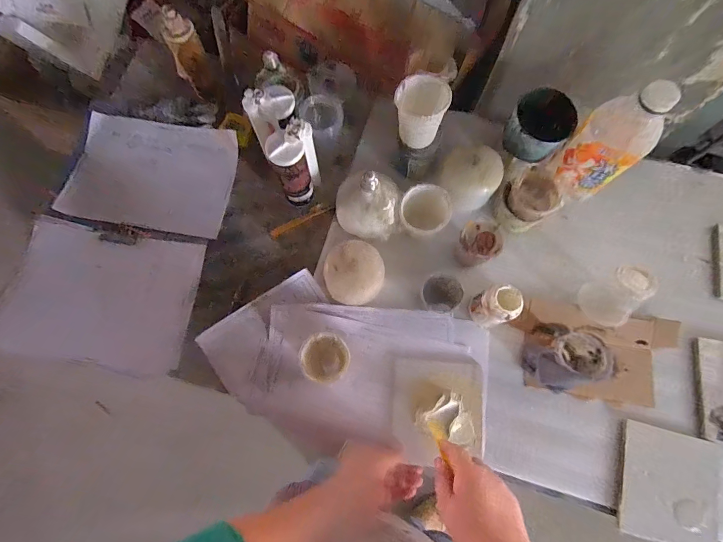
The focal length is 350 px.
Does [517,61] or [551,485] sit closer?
[551,485]

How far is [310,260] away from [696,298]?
2.110 feet

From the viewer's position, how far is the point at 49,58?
0.994 meters

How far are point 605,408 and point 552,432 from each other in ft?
0.281

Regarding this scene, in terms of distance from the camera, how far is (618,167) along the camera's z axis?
0.528 metres

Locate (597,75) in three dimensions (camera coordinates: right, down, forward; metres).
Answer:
(0.387, -0.322, 0.588)

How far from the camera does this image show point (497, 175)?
55.6 cm

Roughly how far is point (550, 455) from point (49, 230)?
0.882 meters

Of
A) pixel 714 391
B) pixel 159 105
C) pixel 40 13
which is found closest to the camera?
pixel 714 391

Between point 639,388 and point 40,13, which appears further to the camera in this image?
point 40,13

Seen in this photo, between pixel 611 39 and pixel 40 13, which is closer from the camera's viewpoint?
pixel 611 39

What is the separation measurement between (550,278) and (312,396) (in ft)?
1.422

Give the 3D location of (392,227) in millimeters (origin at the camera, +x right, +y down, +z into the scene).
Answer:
(49, -69, 559)

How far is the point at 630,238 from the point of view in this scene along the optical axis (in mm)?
621

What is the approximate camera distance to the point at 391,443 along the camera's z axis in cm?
52.3

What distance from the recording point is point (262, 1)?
26.34 inches

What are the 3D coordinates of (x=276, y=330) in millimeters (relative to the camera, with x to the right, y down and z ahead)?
(-137, 96, 559)

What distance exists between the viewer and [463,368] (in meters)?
0.552

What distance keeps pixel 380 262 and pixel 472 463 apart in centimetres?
28.9

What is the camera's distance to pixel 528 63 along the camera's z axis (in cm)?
60.1

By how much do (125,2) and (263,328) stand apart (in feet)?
3.788

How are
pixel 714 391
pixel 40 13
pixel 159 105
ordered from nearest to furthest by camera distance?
pixel 714 391
pixel 159 105
pixel 40 13

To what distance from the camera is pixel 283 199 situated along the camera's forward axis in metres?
0.630
